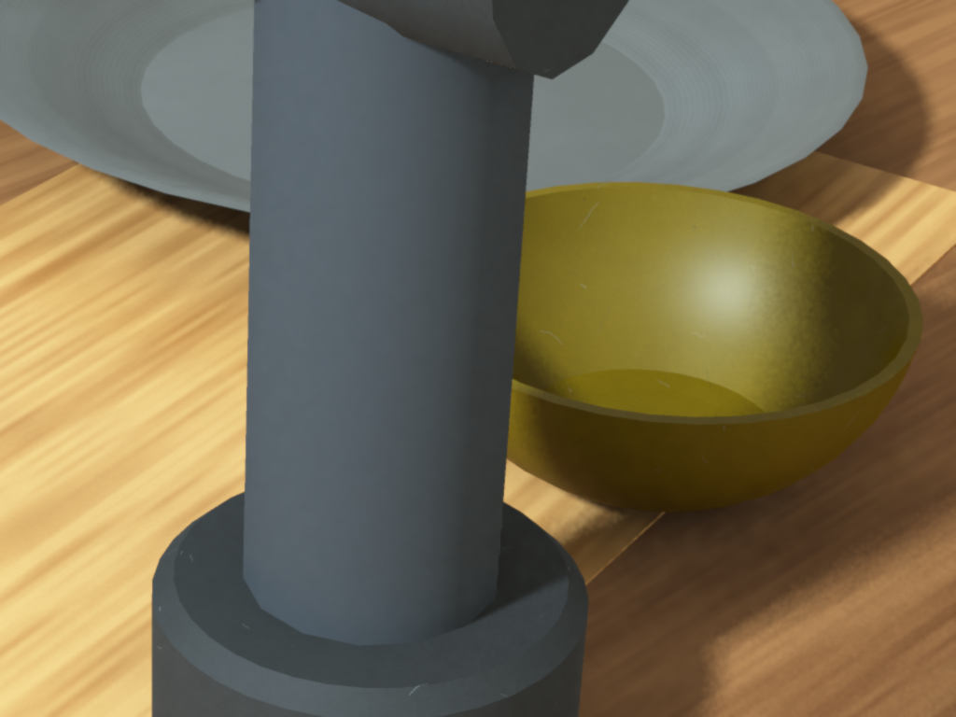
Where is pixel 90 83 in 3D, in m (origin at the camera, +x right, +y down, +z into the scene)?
(-0.107, -0.076, 0.772)

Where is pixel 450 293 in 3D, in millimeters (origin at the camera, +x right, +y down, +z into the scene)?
(-5, -11, 468)

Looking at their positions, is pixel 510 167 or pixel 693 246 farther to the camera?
pixel 693 246

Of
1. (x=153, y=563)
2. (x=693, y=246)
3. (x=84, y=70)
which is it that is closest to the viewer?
(x=153, y=563)

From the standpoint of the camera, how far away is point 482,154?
0.458 meters

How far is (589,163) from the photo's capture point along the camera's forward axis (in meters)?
0.755

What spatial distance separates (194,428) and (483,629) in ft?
0.472

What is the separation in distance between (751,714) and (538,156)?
24.6 cm

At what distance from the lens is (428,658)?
0.496 m

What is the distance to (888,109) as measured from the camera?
0.810 m

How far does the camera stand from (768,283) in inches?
25.80

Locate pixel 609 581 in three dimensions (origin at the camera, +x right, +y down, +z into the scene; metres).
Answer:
(0.027, 0.046, 0.586)

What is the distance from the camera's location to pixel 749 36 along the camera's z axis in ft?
2.663

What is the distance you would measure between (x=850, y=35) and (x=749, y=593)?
0.254m

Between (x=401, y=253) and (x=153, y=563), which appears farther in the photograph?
(x=153, y=563)

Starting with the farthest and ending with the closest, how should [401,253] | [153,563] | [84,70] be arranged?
[84,70]
[153,563]
[401,253]

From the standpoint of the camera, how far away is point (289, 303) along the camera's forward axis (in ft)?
1.550

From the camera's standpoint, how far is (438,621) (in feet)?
1.643

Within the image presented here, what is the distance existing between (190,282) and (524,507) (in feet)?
0.414

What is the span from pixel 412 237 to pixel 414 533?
58 mm

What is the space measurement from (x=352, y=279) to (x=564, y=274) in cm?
19.8

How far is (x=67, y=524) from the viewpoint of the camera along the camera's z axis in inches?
23.30

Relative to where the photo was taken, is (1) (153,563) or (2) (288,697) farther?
(1) (153,563)
